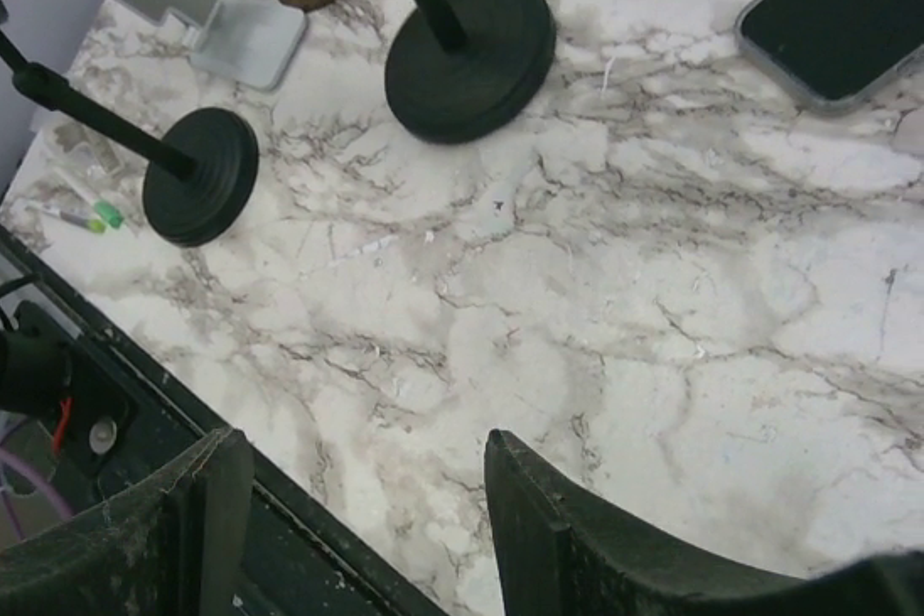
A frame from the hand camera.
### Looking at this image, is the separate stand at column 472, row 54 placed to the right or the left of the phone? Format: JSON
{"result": "left"}

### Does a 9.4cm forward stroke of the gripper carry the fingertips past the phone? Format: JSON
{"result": false}

